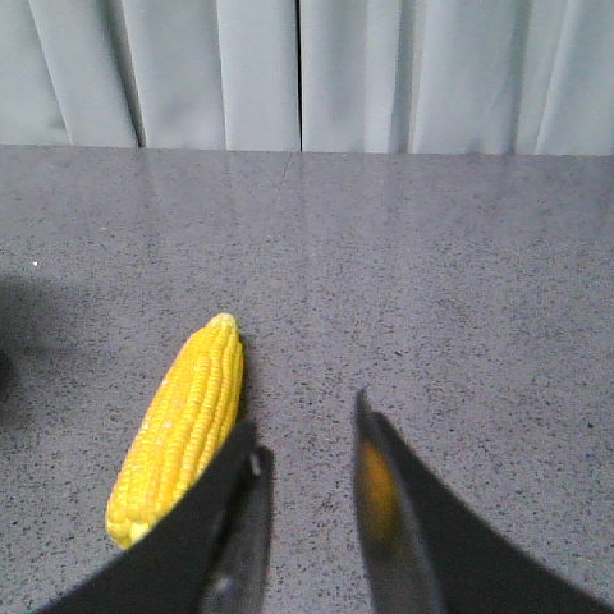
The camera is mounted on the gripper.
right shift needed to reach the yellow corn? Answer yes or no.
No
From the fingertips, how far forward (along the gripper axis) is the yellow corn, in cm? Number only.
19.2
